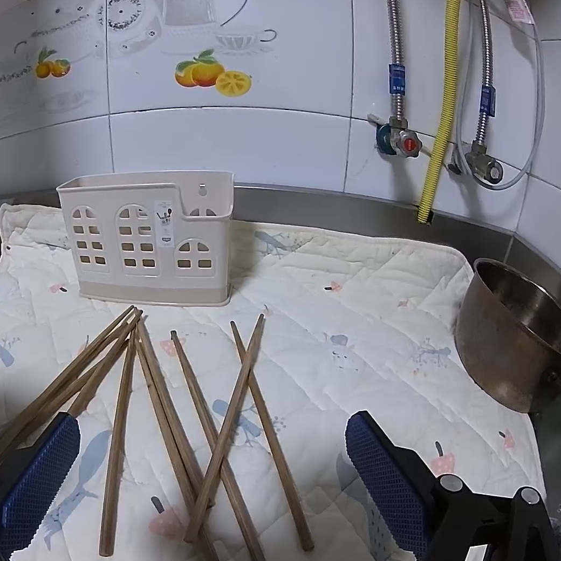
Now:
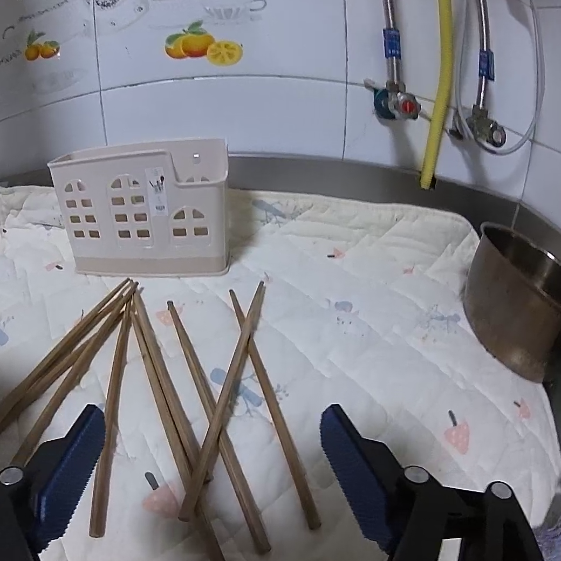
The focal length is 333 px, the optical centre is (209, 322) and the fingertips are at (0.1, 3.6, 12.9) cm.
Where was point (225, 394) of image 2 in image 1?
[227, 424]
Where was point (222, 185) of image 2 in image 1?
[227, 219]
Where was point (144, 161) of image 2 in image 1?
[152, 193]
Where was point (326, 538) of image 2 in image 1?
[319, 559]
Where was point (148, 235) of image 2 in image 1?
[153, 265]
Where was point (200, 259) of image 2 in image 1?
[203, 290]
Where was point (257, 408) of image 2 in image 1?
[256, 438]
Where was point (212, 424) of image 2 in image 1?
[214, 453]
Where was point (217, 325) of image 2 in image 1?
[219, 357]
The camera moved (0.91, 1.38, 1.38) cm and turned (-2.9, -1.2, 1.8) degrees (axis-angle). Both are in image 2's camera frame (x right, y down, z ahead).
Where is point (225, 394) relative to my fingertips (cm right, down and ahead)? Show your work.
In image 1: (227, 424)
Lens distortion: too large to triangulate
Estimated depth ~ 22.9 cm
Right of the camera = (x - centre x) * depth / focal length = (225 - 209) * 22.9 / 333 = 1.1 cm
Down from the camera = (y - centre y) * depth / focal length = (394 - 322) * 22.9 / 333 = 5.0 cm
Offset = (right, down, depth) - fingertips = (1.1, 5.0, 22.9) - (0.1, 3.6, 12.9) = (1.0, 1.4, 10.0) cm
Is that point where the fingertips would close? no
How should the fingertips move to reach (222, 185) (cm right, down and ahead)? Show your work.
In image 1: (227, 219)
Lens distortion: too large to triangulate
Estimated depth ~ 30.4 cm
Right of the camera ~ 1.2 cm
Down from the camera ~ -13.3 cm
Offset = (right, down, depth) - fingertips = (1.2, -13.3, 30.4) - (0.1, 3.6, 12.9) = (1.1, -16.9, 17.5) cm
Is that point where the fingertips would close? no
